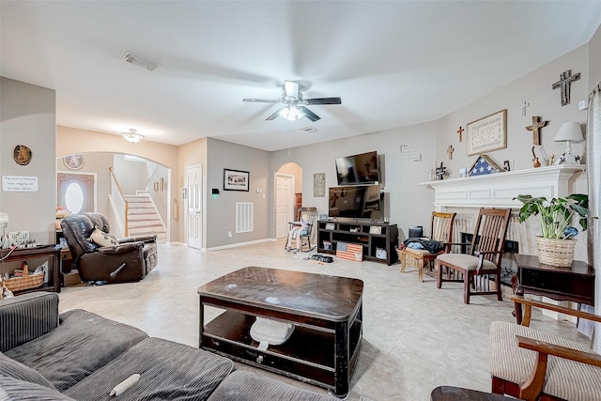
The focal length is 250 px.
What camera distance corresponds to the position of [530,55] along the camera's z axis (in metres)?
2.60

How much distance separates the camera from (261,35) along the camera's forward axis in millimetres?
2238

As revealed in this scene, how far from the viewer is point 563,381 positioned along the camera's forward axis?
1.10 meters

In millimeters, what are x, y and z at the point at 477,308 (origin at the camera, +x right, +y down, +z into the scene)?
(1946, 1187, 2789)

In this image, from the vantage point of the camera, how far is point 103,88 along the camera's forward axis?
130 inches

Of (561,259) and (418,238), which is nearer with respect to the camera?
(561,259)

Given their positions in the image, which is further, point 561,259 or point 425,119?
point 425,119

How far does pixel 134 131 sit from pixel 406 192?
5.62 meters

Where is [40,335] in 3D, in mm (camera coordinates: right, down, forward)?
(-1474, 768, 1440)

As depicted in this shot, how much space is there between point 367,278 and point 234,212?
12.8ft

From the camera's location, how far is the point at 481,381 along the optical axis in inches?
65.2

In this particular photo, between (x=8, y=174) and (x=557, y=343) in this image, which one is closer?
(x=557, y=343)

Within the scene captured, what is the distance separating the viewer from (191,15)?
6.58 ft

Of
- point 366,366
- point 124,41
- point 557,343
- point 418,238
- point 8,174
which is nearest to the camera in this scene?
point 557,343

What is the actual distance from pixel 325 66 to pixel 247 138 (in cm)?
363

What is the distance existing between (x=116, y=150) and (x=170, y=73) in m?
3.77

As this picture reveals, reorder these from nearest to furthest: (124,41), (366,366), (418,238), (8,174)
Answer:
(366,366), (124,41), (8,174), (418,238)

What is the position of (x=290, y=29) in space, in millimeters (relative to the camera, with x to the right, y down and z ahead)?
(-84, -1460, 2168)

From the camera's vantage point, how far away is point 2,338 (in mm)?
1290

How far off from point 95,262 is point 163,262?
1411 millimetres

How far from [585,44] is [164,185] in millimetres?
9497

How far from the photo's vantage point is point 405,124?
16.2 feet

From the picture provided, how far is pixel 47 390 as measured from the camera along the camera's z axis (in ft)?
2.07
